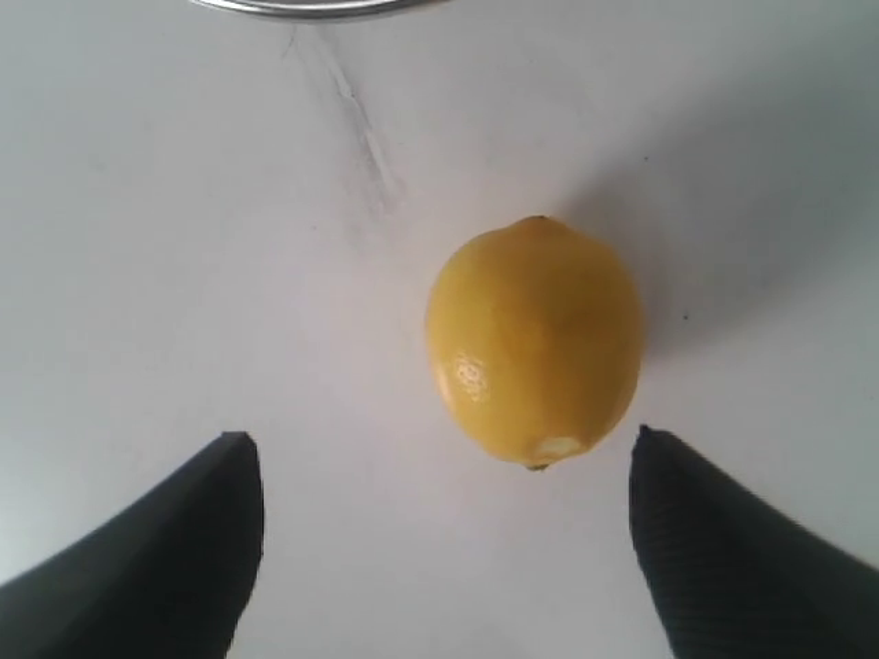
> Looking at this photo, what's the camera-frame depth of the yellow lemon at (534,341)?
15 centimeters.
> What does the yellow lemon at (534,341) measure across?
6 centimeters.
